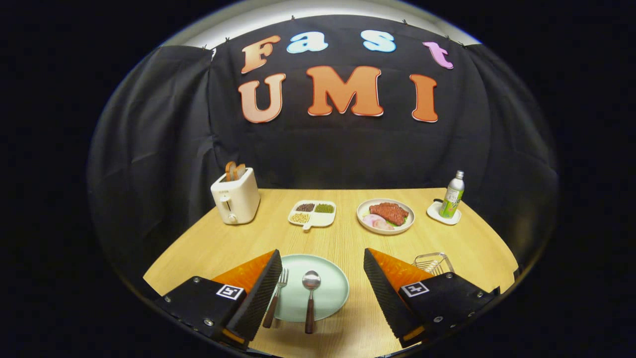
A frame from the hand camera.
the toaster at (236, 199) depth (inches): 18.3
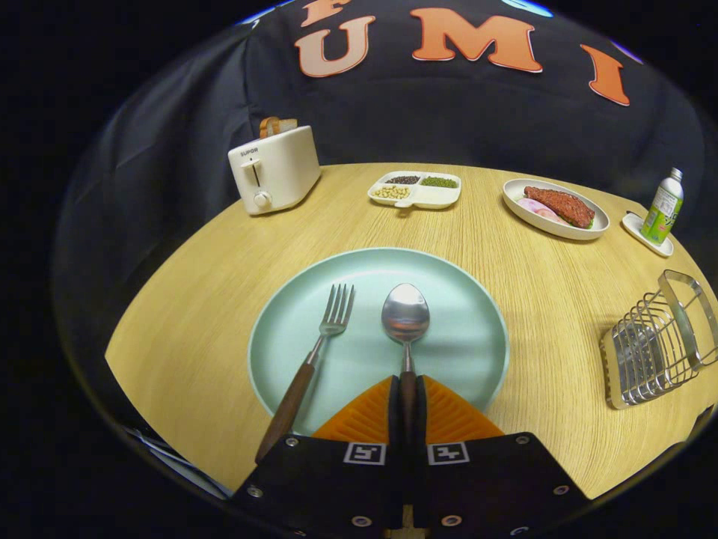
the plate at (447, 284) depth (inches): 8.5
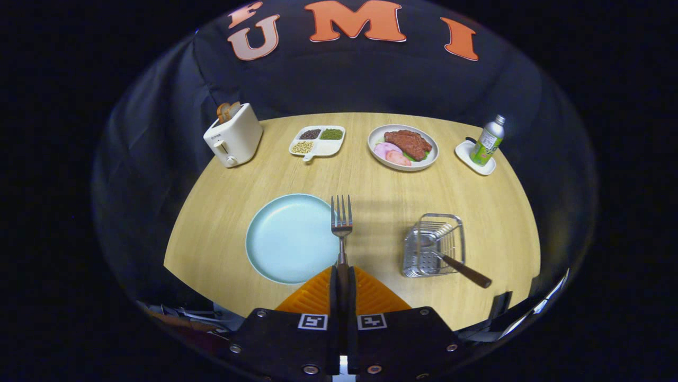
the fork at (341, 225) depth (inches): 7.9
